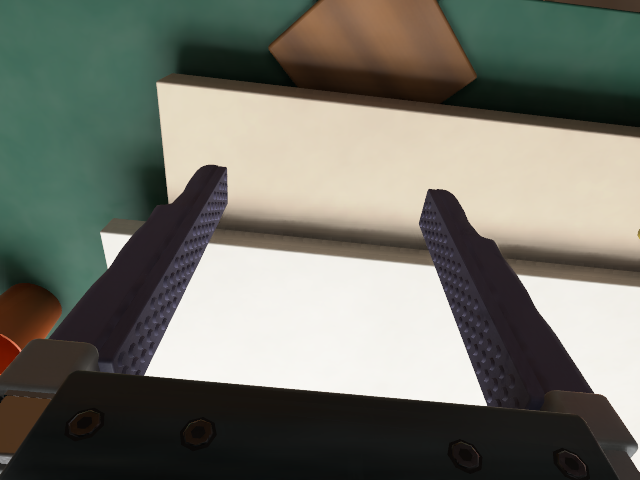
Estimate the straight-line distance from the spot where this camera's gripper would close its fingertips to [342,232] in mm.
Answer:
193

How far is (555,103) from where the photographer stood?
1.100 feet

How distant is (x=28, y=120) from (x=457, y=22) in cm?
36.8

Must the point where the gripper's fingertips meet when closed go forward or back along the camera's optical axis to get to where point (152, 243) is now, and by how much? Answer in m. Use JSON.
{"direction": "back", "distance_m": 0.059}

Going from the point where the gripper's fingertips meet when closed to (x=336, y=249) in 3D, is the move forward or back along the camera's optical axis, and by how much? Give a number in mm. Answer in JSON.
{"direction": "forward", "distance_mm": 183}

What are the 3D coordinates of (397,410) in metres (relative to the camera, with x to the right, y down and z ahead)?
(0.012, 0.026, 0.061)

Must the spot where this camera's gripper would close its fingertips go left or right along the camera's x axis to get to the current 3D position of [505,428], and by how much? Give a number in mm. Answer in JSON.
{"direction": "right", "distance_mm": 25}

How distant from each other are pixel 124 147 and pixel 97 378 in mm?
351

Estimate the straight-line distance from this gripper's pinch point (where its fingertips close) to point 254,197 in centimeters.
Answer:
18.6

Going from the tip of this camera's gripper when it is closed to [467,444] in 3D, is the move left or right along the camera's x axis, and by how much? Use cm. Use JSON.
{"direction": "right", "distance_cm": 1.8}

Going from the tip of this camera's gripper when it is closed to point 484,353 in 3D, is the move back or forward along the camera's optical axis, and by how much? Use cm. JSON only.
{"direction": "back", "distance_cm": 6.7}

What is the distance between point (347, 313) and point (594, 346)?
9.57 inches

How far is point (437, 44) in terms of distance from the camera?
0.309 metres

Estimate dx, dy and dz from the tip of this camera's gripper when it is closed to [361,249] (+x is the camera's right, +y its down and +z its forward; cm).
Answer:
(3.4, 2.7, 18.7)

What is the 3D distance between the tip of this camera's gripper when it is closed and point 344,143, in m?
0.161

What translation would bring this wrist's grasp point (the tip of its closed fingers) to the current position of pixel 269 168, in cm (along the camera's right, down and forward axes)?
(-4.4, -4.0, 16.1)

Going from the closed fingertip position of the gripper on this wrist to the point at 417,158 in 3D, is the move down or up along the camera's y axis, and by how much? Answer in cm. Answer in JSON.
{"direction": "up", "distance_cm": 4.7}

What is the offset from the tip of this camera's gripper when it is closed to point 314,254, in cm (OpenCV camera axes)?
(-0.7, 3.1, 17.5)

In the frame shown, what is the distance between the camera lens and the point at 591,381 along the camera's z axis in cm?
41.6

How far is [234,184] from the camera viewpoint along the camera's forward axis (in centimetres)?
33.7
